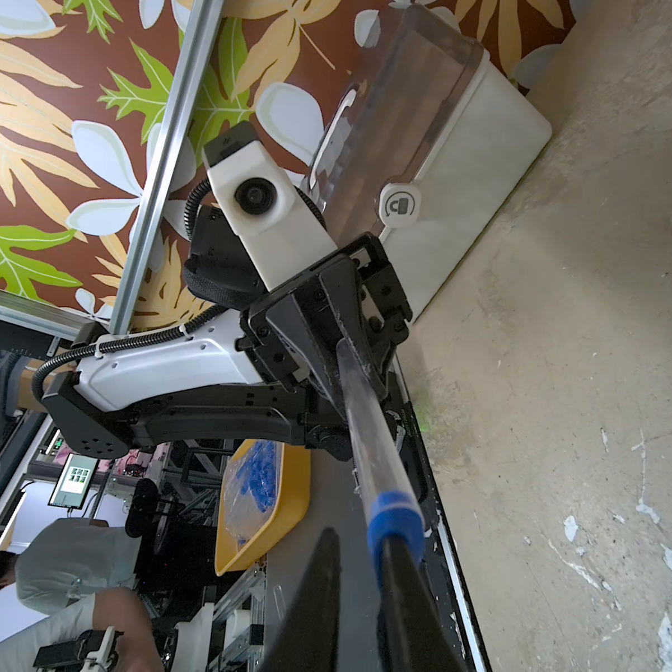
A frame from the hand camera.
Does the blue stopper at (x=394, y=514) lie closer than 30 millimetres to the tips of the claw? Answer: Yes.
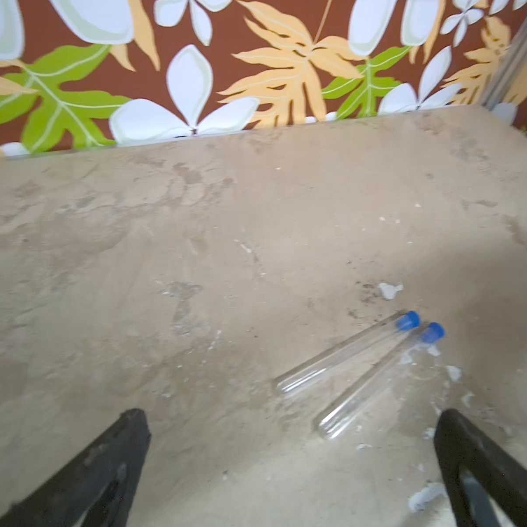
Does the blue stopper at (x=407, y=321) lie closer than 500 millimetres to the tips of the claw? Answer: Yes.
